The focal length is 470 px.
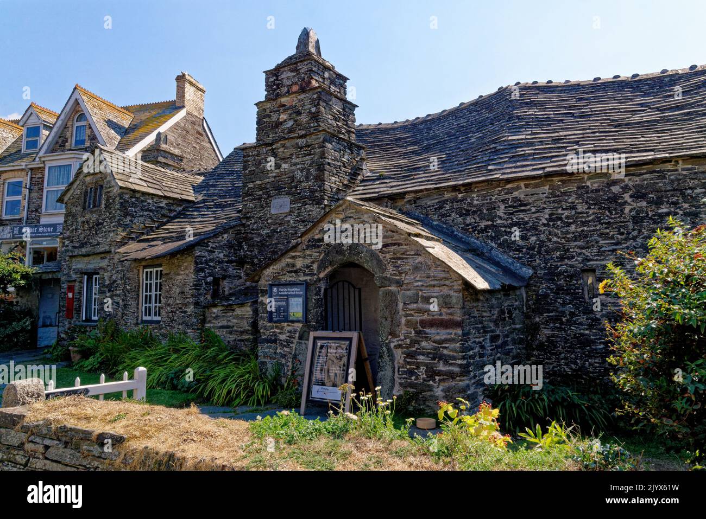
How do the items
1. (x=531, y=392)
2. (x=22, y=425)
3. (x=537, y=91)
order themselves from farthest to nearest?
(x=537, y=91) → (x=531, y=392) → (x=22, y=425)

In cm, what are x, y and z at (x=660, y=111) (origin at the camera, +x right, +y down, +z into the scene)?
(659, -317, 1006)

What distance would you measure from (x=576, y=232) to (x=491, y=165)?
226cm

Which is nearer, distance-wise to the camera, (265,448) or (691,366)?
(691,366)

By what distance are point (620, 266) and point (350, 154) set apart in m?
6.57

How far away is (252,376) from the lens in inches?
353

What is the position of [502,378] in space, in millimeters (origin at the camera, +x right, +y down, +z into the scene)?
(2474, 1976, 7773)

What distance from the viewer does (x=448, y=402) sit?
269 inches

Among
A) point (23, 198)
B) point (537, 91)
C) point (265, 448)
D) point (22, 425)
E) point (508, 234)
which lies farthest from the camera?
point (23, 198)

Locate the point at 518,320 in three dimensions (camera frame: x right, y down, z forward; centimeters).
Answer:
(308, 114, 873)

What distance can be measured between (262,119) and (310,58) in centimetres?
192

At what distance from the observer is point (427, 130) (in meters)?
13.7

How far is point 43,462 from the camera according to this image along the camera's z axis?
5223 millimetres

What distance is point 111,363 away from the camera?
38.8 ft

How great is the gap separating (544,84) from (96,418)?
12.3 meters

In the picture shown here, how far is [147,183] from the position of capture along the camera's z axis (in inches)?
577

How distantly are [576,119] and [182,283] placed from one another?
10.3m

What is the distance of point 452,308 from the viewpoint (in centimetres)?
697

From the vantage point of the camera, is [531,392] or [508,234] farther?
[508,234]

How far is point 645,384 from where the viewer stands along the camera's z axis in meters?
3.97

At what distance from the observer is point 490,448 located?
4.36 meters

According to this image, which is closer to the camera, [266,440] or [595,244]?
[266,440]

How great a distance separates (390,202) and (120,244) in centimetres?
818
